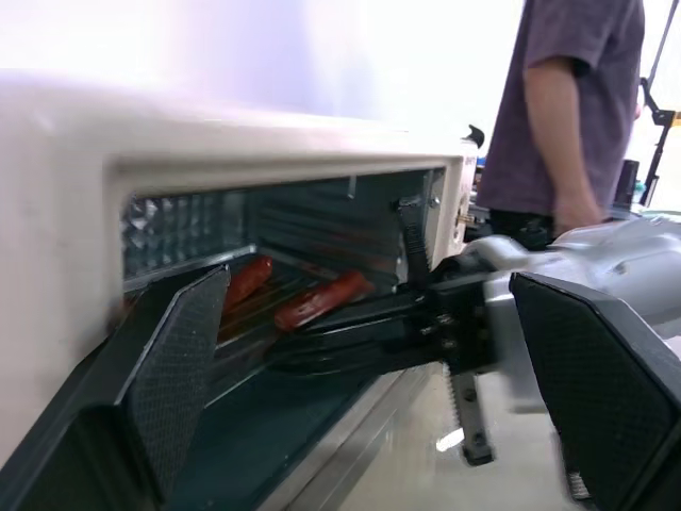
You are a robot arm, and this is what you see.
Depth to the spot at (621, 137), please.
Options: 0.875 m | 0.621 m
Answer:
0.875 m
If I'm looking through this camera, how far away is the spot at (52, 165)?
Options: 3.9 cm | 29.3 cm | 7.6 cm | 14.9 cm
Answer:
7.6 cm
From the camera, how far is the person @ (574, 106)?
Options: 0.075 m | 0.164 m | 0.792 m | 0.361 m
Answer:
0.792 m
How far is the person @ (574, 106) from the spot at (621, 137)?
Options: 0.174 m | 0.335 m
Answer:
0.174 m
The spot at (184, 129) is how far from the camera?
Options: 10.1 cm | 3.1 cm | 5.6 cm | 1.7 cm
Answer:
10.1 cm
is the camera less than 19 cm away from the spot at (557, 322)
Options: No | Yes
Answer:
Yes
